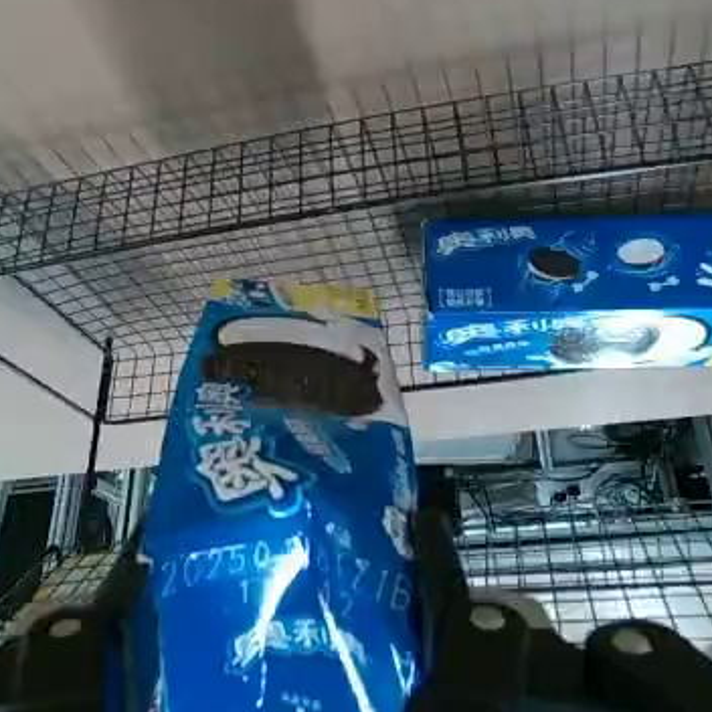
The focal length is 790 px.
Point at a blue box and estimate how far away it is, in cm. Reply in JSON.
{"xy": [613, 290], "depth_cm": 35.4}
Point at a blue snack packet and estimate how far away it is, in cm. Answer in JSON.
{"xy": [284, 528], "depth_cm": 12.8}
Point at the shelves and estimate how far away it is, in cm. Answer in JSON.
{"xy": [379, 164], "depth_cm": 35.6}
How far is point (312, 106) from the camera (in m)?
0.33
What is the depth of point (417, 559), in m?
0.13
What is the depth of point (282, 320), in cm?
18.3
